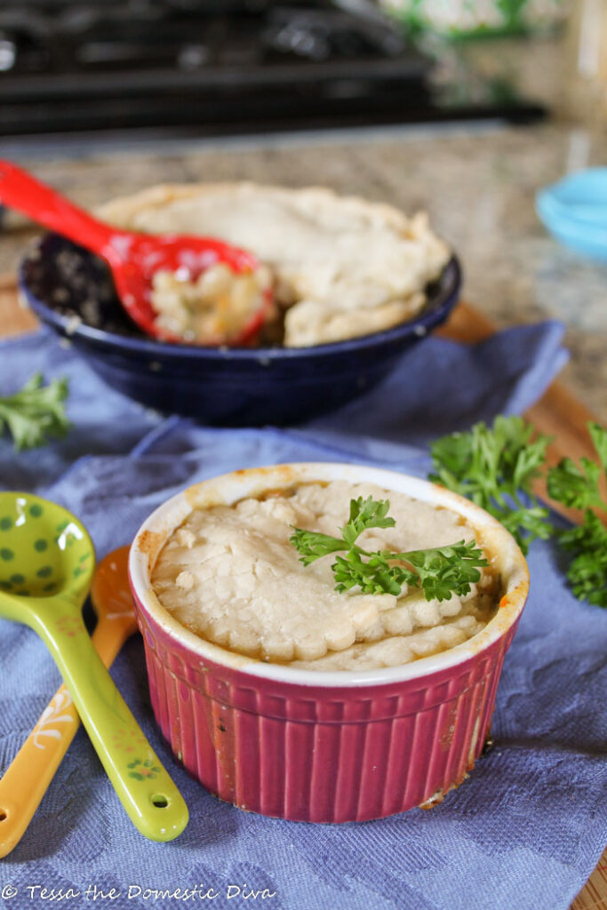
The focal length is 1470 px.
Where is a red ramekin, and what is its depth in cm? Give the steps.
Location: (323, 711)
Edges: (146, 656), (492, 711)
Apparent size = √((492 − 146)² + (711 − 656)²) = 350 px
Actual size ≈ 10.5 cm
Distance from the camera = focal length × actual size ÷ apparent size = 1470 × 10.5 ÷ 350 = 44.1 cm
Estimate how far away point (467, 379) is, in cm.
67.4
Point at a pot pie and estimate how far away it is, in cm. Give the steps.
Location: (299, 254)
Edges: (99, 213), (435, 278)
Apparent size = √((435 − 99)² + (278 − 213)²) = 342 px
Actual size ≈ 14.8 cm
Distance from the camera = focal length × actual size ÷ apparent size = 1470 × 14.8 ÷ 342 = 63.6 cm
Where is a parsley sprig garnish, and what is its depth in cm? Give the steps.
Location: (389, 563)
Edges: (290, 538), (479, 578)
Apparent size = √((479 − 290)² + (578 − 538)²) = 193 px
Actual size ≈ 5.9 cm
Distance from the camera = focal length × actual size ÷ apparent size = 1470 × 5.9 ÷ 193 = 44.9 cm
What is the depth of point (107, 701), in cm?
45.8
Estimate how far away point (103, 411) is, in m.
0.645
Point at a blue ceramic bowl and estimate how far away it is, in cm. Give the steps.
Location: (212, 369)
Edges: (34, 310), (383, 376)
Apparent size = √((383 − 34)² + (376 − 310)²) = 355 px
Actual size ≈ 14.5 cm
Distance from the camera = focal length × actual size ÷ apparent size = 1470 × 14.5 ÷ 355 = 60.0 cm
